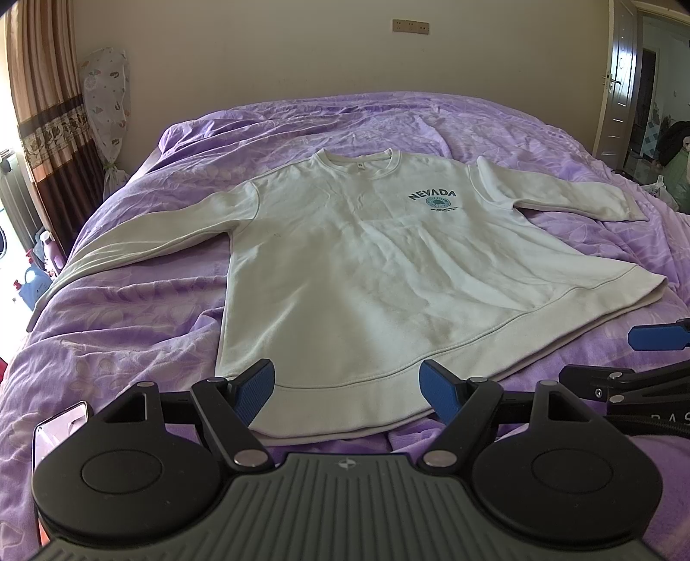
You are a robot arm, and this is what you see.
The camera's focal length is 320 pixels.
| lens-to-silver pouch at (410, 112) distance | Not found |
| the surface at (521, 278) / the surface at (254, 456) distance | 14.6 inches |
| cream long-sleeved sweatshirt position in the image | (367, 268) |
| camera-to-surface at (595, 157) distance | 82.4 inches |
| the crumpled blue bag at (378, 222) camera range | No crumpled blue bag in this image |
